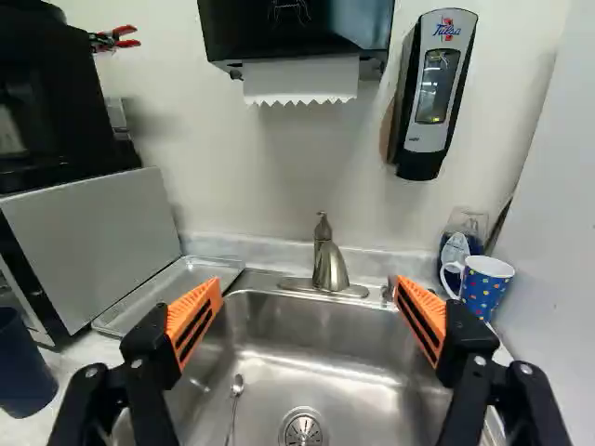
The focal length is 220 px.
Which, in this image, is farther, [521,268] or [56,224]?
[521,268]

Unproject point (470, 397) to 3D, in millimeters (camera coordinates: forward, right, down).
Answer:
(89, 68, 67)

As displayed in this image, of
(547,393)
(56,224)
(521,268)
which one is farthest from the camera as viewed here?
(521,268)

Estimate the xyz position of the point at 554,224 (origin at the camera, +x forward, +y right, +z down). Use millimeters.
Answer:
(374, 433, -14)

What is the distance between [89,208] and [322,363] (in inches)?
26.57

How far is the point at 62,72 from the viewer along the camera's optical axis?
1.361 feet

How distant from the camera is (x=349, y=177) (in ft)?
1.995

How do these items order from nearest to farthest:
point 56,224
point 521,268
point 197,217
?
point 56,224
point 521,268
point 197,217

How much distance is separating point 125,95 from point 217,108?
0.952 feet

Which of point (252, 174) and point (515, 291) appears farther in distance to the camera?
point (252, 174)

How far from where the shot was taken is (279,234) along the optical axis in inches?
28.41

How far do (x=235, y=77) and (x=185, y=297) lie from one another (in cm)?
47.0

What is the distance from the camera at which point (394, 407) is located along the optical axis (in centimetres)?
53.3

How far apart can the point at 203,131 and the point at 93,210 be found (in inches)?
13.11

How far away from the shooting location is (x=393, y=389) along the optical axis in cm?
56.4

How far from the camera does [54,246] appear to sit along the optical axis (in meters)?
0.409

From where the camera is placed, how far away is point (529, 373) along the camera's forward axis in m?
0.096

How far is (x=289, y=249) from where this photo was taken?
707 millimetres

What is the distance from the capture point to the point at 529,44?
15.95 inches

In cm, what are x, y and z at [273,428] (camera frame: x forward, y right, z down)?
(51.3, -7.4, 45.7)

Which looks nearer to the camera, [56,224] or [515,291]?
[56,224]

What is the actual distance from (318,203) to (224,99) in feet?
1.228

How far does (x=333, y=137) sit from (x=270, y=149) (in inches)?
6.94
